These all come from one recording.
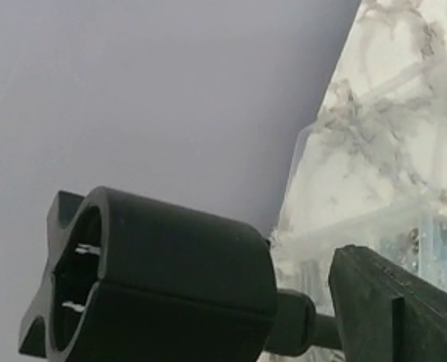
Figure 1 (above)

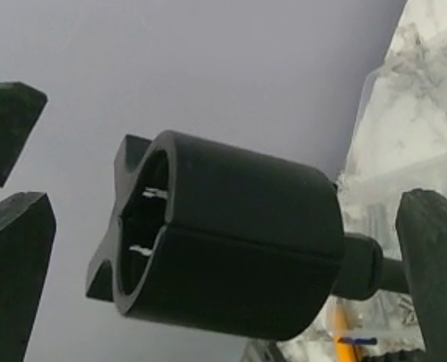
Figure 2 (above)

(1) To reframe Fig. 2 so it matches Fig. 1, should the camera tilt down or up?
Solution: Up
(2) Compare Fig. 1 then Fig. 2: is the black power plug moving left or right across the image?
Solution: Right
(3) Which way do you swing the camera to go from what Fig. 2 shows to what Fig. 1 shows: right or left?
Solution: Right
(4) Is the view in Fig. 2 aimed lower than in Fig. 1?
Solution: Yes
